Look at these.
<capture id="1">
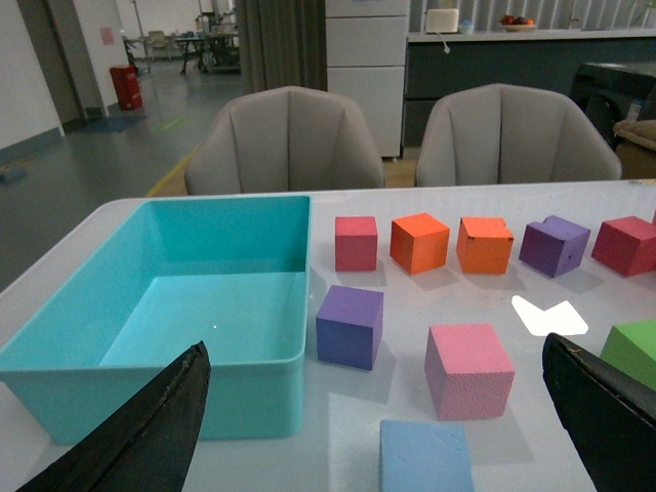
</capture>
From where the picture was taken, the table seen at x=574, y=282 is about 55.0 centimetres away.
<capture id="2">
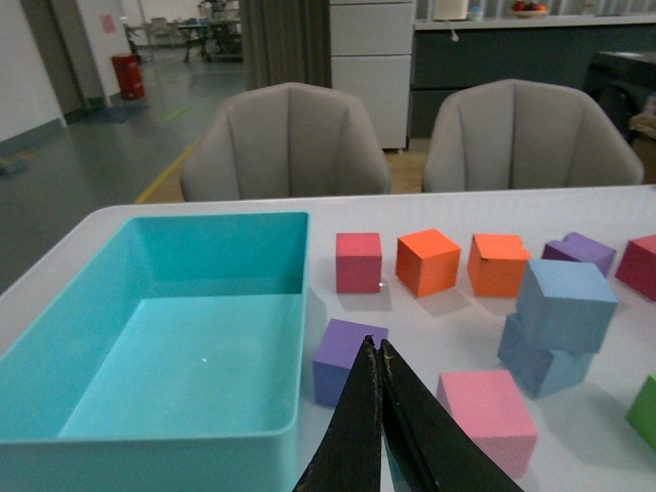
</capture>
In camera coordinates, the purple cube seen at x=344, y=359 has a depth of 36.1 centimetres.
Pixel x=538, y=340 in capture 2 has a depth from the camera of 36.5 centimetres.
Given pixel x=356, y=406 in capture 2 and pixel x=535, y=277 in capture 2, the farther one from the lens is pixel x=535, y=277 in capture 2.
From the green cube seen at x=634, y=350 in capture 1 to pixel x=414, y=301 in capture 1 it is 23.3 centimetres.
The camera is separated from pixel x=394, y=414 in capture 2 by 7.6 centimetres.
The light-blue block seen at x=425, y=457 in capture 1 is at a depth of 27.5 centimetres.
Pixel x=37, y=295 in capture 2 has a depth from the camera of 55.9 centimetres.
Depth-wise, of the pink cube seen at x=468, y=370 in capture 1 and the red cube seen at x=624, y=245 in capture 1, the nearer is the pink cube.
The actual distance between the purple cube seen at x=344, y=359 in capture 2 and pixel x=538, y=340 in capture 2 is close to 17.5 centimetres.
